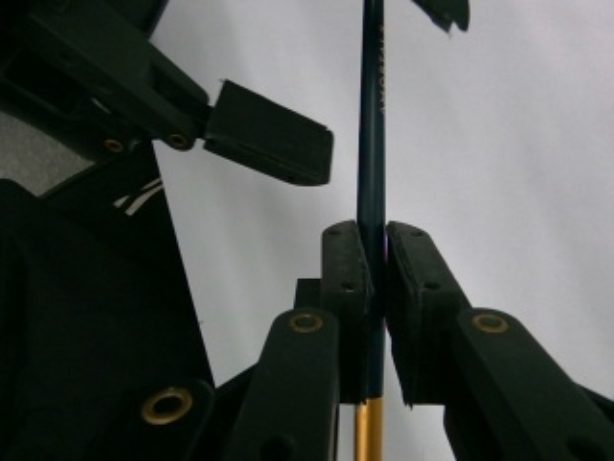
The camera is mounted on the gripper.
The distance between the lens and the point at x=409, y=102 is 23.8 centimeters.
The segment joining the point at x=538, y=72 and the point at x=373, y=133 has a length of 19.2 centimeters.
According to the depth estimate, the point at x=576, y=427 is 4.7 centimeters from the camera.
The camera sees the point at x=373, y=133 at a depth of 8.5 centimeters.
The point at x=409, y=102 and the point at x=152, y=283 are 22.3 centimeters apart.
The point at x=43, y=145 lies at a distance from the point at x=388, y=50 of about 125.0 centimeters.
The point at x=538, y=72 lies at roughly 22.3 centimeters from the camera.
